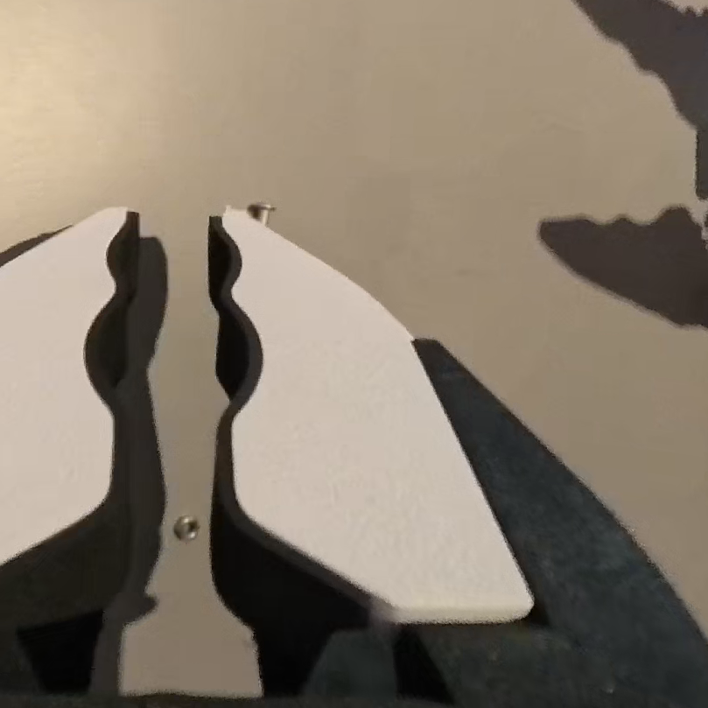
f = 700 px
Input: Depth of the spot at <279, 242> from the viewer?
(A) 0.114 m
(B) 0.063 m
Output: (A)
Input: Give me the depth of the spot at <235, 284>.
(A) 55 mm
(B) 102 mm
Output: (B)
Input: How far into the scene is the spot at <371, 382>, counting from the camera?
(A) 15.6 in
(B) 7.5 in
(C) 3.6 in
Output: (C)
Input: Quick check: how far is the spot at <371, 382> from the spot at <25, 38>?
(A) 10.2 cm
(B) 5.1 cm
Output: (A)
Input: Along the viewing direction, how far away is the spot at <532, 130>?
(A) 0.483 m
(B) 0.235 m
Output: (B)
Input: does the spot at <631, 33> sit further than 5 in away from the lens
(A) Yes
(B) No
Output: (A)
